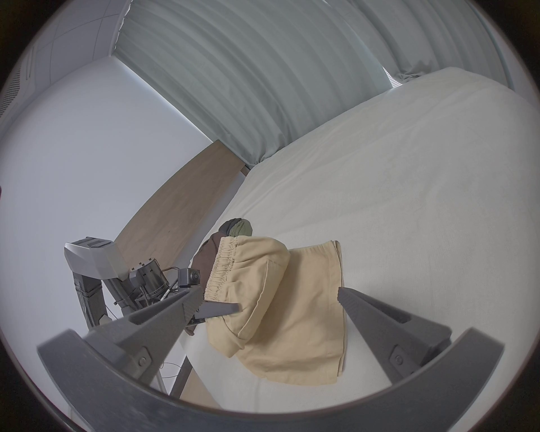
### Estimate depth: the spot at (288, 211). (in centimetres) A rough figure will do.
About 49cm from the camera.

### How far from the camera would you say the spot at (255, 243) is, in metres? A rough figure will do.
It's 0.24m away.

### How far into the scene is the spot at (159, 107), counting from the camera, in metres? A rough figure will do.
1.01m.

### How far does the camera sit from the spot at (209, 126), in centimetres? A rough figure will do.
122cm or so.

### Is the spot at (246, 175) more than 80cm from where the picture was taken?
yes

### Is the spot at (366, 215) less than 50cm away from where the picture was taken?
yes

